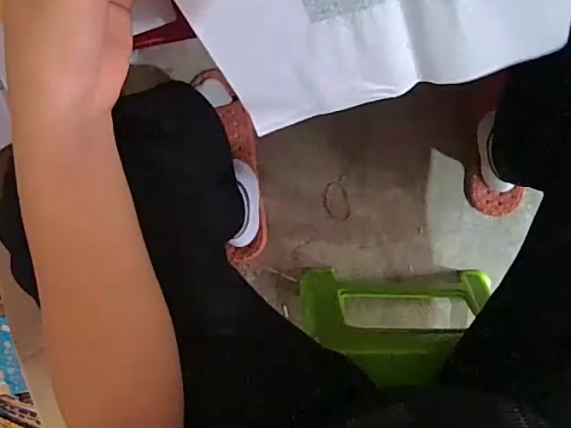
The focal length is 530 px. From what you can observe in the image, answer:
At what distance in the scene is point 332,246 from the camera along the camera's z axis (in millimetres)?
787

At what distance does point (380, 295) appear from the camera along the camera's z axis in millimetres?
799

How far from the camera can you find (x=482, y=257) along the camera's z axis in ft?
2.528

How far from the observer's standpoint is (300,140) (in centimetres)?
76.3

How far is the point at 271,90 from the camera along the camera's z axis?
0.265 m

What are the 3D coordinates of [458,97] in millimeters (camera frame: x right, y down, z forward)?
(251, -169, 725)

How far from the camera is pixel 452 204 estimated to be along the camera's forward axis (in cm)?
76.2

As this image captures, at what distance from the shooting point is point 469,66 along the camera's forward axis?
0.822ft

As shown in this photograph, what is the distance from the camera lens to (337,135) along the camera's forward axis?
0.755 metres

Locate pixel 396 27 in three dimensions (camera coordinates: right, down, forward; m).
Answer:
(0.052, -0.087, 0.232)

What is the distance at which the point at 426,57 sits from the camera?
24.8 centimetres
